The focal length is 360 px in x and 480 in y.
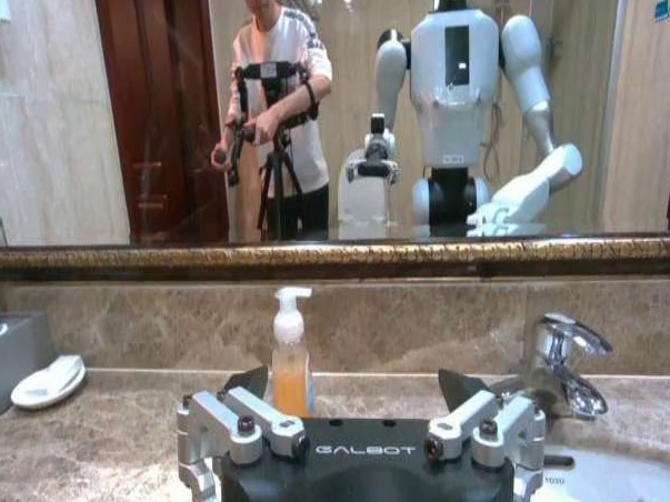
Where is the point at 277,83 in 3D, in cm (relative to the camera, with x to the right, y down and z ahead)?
(-18.9, -41.0, 118.5)

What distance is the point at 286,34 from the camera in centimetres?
123.3

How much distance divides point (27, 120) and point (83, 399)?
2.325 ft

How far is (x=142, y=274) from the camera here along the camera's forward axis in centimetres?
59.8

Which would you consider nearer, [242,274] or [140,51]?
[242,274]

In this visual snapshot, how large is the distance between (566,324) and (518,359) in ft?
0.452

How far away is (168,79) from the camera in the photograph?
6.126ft

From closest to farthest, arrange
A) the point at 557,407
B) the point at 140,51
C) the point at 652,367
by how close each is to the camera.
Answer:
1. the point at 557,407
2. the point at 652,367
3. the point at 140,51

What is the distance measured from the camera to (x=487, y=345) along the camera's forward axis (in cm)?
58.8

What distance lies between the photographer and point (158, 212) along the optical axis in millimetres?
2011

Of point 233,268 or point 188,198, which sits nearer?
point 233,268

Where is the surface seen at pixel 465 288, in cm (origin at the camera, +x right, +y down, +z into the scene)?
(20.6, 4.4, 57.1)

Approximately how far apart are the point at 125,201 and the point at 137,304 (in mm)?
781

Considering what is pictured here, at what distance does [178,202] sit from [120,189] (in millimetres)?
757

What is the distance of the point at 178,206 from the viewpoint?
6.581ft

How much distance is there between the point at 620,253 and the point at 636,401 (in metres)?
0.168

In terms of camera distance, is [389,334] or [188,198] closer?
[389,334]

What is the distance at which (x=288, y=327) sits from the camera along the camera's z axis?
1.624ft

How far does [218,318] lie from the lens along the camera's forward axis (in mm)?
607

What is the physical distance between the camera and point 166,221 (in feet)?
6.649

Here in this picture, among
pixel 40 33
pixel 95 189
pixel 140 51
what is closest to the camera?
pixel 40 33

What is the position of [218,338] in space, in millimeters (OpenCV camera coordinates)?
(-200, 112, 618)

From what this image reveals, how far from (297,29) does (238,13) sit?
0.705 m
